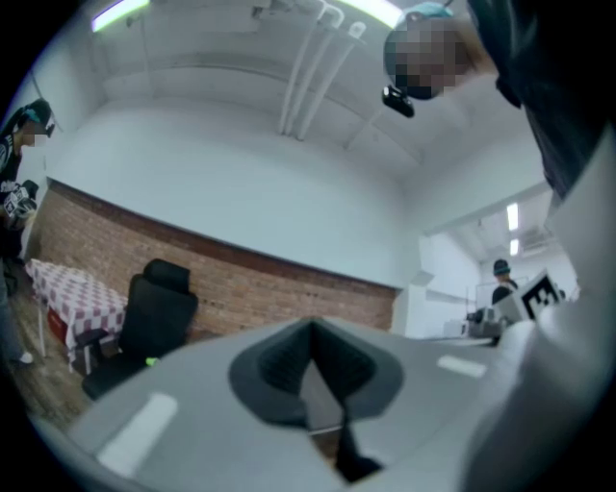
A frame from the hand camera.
Prompt: Say how far pixel (298, 122) is from pixel (431, 209). I need it in m. Roughly is fine. Answer in a sentence.
Response: The distance from pixel (298, 122) to pixel (431, 209) is 1.8 meters.

Prompt: How far away does pixel (397, 294) sit from the point where this was shot in m? Roughly is fine. Answer in a sentence.
Response: The picture puts pixel (397, 294) at a depth of 1.5 meters.

Prompt: How far is pixel (397, 294) located from pixel (423, 229) in m? Roughly is fine. Answer in a sentence.
Response: Taking depth into account, pixel (397, 294) and pixel (423, 229) are 0.8 meters apart.

Prompt: Tell me the distance from the viewpoint to pixel (252, 203). I need it in m. Roughly is fine. Answer in a sentence.
Response: The distance from the camera to pixel (252, 203) comes out to 1.0 meters.

Prompt: Is pixel (348, 167) in excess of 0.63 meters from the lens? Write 1 for yes and 0 for no.
Response: 1

